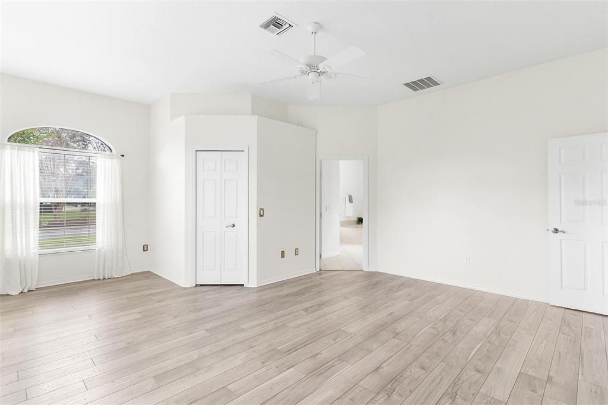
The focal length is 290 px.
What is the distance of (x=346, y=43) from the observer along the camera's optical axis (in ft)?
11.0

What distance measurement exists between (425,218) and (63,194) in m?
5.98

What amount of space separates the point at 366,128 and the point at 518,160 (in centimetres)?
249

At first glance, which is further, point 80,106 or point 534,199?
point 80,106

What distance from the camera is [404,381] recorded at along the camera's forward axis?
86.7 inches

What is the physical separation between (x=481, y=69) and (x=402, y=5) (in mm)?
2050

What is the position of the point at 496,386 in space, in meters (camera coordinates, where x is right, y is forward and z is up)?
(1.40, 2.14, -1.34)

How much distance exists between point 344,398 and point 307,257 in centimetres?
341

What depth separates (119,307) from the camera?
3.69 metres

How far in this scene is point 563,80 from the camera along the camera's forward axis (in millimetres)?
3736

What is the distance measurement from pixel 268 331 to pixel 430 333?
5.38 feet

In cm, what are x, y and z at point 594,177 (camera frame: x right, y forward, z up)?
(341, 346, 29)

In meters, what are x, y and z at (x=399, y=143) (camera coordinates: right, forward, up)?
(1.72, 5.32, 1.07)

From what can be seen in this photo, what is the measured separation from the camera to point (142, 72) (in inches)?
165

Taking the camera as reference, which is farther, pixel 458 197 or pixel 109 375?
pixel 458 197

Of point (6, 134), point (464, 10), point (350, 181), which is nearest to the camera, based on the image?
point (464, 10)

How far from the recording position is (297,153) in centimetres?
522

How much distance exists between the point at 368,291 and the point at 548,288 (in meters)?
2.30

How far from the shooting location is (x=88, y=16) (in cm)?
288

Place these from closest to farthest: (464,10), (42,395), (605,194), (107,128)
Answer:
(42,395), (464,10), (605,194), (107,128)

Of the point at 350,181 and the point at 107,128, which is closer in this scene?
the point at 107,128

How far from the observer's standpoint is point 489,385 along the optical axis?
2164 mm

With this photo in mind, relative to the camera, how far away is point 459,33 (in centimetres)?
317
